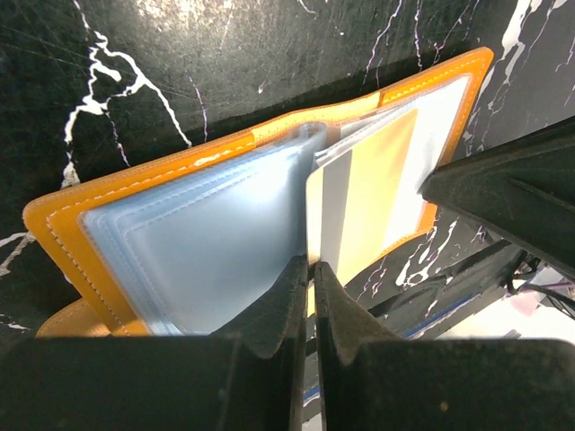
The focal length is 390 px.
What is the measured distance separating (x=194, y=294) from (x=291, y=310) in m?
0.05

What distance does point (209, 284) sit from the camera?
0.438 ft

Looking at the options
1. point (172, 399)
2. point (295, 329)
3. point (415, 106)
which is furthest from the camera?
point (415, 106)

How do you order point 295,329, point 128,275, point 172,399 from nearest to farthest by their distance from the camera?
point 172,399 → point 295,329 → point 128,275

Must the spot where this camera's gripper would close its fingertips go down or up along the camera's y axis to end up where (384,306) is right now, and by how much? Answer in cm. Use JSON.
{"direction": "down", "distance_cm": 4.8}

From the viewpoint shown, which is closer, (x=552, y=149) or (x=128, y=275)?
(x=128, y=275)

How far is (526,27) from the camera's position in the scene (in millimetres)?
151

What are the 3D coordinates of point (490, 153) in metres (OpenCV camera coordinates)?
(0.085, -0.026, 0.156)

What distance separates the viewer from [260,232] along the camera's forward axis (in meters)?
0.13

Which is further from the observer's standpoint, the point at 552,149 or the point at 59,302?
the point at 552,149

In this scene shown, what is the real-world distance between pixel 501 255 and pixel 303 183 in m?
0.31

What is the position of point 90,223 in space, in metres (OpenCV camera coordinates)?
(-0.048, 0.002, 0.098)

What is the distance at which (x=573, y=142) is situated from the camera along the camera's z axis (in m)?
0.13

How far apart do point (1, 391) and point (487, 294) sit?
46.8 centimetres

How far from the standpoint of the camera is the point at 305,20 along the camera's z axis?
101 mm

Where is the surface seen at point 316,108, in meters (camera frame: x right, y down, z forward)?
(0.009, -0.033, 0.118)

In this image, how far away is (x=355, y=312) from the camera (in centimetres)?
8.9

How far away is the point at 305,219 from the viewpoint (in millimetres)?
138

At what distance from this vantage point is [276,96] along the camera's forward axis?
0.365 feet

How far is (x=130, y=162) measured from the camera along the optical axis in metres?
0.10

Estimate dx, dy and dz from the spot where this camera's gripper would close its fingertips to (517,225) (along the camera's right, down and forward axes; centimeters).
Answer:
(9.1, -1.5, 1.0)

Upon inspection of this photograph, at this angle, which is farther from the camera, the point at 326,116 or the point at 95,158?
the point at 326,116

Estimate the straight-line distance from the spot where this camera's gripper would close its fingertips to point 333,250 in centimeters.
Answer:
2.1

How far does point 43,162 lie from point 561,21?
0.20 m

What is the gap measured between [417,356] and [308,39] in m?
0.09

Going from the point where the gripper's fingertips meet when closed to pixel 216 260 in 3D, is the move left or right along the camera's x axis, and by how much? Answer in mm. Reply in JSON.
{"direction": "left", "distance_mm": 31}

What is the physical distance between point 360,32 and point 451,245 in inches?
7.59
